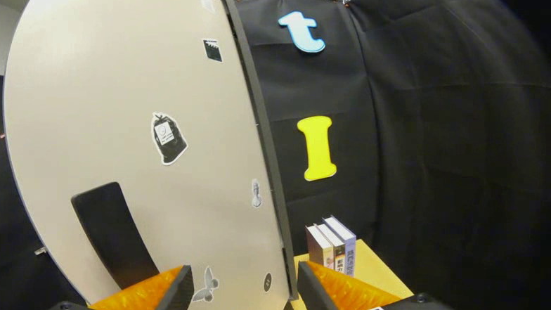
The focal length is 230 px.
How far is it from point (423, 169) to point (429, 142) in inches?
4.83

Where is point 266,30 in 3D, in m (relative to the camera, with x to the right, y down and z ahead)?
(-0.018, -0.572, 0.798)

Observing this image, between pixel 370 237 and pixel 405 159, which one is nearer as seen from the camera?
pixel 405 159

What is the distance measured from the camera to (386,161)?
94.1 cm

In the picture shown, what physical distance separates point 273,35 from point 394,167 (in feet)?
2.603

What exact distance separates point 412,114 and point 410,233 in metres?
0.577

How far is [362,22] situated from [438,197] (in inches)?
34.93

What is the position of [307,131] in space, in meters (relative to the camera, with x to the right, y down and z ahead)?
(0.126, -0.104, 0.893)

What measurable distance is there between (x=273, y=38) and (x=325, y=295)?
94.0 centimetres

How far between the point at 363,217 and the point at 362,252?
29.1 cm

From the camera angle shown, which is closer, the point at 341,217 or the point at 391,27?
the point at 391,27

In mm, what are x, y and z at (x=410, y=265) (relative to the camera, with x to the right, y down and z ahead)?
(659, 563, 826)

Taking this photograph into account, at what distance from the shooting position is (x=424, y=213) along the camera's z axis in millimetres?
773

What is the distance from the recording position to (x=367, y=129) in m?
0.942

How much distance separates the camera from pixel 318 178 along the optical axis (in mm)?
937

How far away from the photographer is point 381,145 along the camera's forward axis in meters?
0.948

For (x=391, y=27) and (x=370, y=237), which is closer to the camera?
(x=391, y=27)

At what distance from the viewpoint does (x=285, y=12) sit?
0.806 meters

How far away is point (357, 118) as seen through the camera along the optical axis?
926 millimetres

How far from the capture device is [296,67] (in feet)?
2.765

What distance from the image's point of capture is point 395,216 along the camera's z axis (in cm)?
92.7
